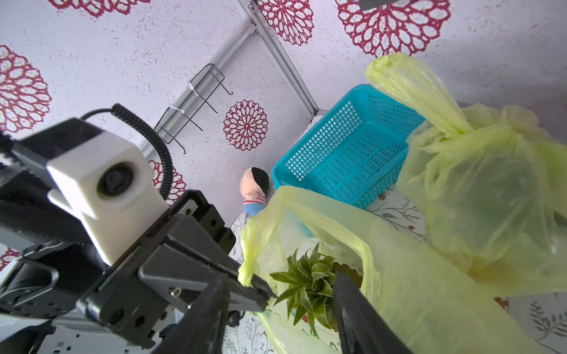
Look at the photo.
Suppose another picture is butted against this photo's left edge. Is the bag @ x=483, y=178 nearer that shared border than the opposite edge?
no
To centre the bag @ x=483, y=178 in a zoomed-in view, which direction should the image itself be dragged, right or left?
left
